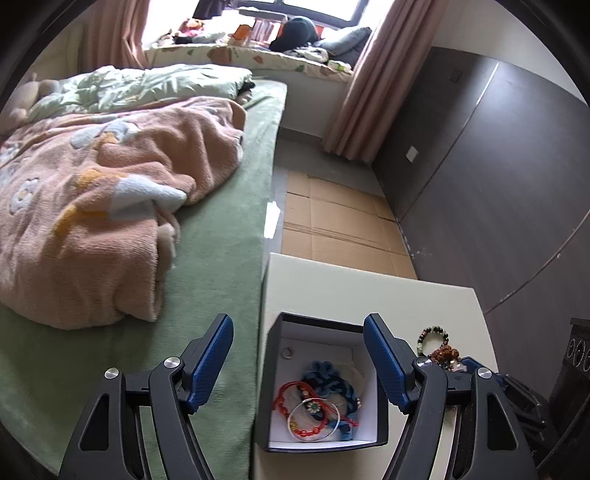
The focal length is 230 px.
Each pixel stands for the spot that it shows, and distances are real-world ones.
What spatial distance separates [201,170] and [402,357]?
13.61 inches

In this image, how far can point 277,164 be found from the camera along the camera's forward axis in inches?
51.30

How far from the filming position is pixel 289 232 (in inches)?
38.49

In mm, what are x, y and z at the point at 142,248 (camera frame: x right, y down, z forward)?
(-139, -7, 172)

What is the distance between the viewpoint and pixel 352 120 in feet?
4.23

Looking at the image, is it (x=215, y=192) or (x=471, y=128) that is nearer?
(x=215, y=192)

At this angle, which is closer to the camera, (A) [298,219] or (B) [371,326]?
(B) [371,326]

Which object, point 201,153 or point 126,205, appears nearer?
point 126,205

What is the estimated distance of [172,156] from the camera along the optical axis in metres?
0.28

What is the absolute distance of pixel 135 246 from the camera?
0.17m

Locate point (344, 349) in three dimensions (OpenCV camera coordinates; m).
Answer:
(0.053, 0.103, 0.236)

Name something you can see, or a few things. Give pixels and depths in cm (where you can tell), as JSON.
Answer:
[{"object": "black box", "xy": [275, 377]}, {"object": "cream table", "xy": [369, 292], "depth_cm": 30.6}, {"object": "bed", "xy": [221, 259], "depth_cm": 27.0}, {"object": "rumpled pink blanket", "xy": [92, 207]}, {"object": "thin silver bangle", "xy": [313, 421]}, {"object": "small ring", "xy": [287, 352]}]

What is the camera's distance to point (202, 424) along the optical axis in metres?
0.15

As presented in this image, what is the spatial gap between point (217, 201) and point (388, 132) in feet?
5.36

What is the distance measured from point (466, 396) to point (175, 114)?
0.49 meters

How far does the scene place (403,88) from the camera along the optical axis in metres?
1.08

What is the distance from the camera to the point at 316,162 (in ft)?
4.79

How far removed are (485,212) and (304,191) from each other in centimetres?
90.9
